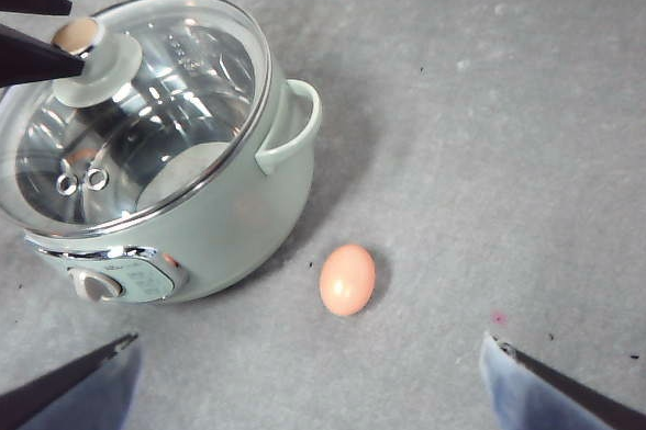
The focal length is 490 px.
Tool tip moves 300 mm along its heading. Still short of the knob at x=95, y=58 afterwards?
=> No
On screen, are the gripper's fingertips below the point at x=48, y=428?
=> No.
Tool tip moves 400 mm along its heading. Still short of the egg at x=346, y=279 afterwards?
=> No
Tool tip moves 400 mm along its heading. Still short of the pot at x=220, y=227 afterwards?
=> No
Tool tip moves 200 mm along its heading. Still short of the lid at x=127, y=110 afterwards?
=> Yes
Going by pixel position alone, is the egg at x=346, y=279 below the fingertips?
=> No.
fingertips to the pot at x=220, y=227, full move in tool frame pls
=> Move the gripper 73 mm to the left, 40 mm down and 221 mm forward.
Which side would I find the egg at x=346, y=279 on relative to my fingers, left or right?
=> Right, as far as I can tell.
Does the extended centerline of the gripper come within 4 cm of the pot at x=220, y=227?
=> No
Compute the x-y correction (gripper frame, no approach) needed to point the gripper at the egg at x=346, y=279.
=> Aligning the claw with the egg at x=346, y=279 in the gripper frame takes 19 mm to the right and 83 mm down.
